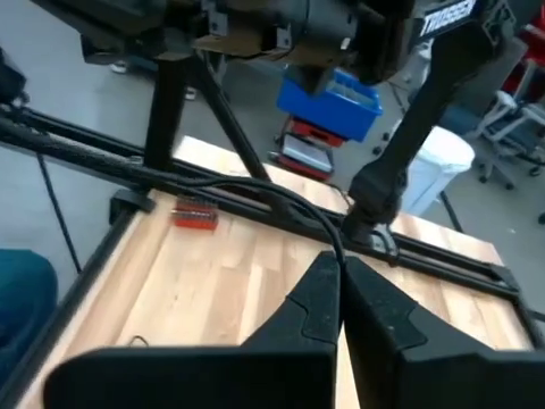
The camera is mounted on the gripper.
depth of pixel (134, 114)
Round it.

Pixel (134, 114) sits about 81 inches away.

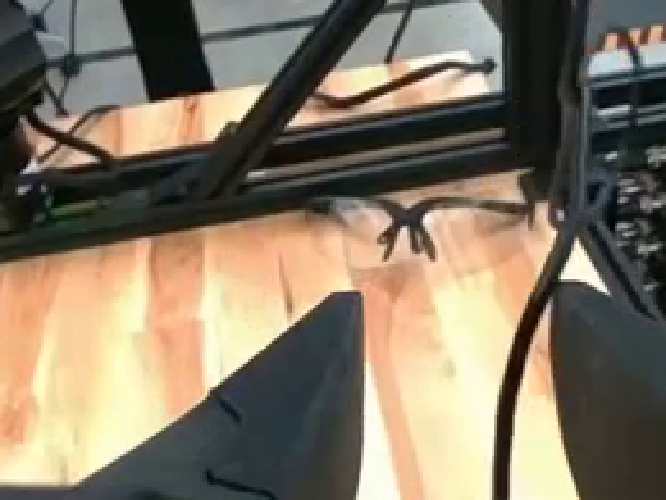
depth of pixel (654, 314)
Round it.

Pixel (654, 314) sits about 18 inches away.

